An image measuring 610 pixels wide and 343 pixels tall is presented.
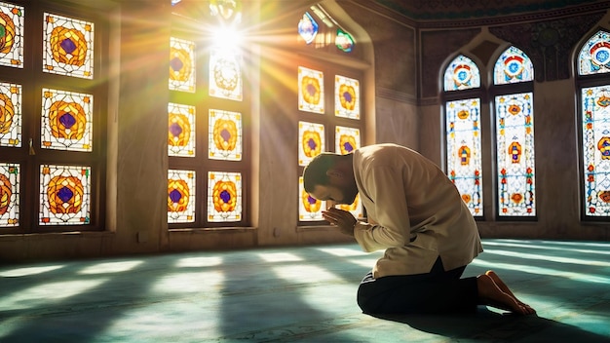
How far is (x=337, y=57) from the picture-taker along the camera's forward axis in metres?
9.42

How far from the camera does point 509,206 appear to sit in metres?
10.0

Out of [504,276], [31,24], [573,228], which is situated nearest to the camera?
[504,276]

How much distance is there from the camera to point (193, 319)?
2926mm

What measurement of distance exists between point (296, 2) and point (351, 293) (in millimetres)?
5604

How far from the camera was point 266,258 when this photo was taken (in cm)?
622

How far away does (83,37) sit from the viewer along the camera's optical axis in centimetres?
690

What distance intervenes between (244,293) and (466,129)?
7.53m

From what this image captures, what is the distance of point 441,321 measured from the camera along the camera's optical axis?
9.11 feet

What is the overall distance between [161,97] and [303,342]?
5303 mm

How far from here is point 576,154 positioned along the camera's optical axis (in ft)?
30.9

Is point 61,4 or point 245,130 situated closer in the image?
point 61,4

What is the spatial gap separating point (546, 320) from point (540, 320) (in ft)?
0.09

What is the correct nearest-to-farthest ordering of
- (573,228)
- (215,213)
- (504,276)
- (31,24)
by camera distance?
(504,276) → (31,24) → (215,213) → (573,228)

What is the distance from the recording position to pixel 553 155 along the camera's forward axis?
9.59 meters

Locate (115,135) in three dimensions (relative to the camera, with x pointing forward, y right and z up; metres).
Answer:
(6.81, -2.15, 0.40)

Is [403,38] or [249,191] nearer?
[249,191]

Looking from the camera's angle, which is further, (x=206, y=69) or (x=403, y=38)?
(x=403, y=38)

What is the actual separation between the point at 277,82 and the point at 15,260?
4116 millimetres

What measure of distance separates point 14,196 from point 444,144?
7.03 metres

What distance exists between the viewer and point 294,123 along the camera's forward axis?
28.3 ft

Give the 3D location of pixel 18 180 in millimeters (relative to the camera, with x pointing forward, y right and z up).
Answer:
(6277, -2999, -97)

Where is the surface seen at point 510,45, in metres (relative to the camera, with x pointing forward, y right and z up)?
(10.13, 3.46, 2.13)
